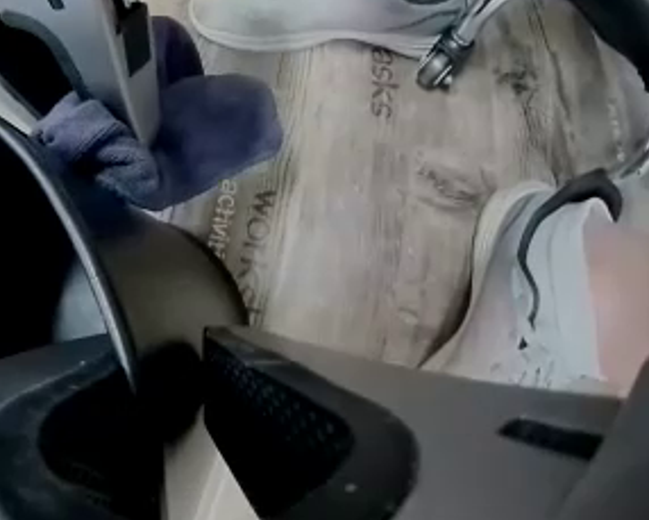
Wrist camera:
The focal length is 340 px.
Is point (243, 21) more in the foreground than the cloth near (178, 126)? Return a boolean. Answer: false
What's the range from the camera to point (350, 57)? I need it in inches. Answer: 13.7
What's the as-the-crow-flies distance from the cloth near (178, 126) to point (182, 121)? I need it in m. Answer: 0.004
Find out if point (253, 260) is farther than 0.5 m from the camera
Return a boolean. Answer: false
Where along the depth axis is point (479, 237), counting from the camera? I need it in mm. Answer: 344
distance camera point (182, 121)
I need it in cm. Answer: 15.5
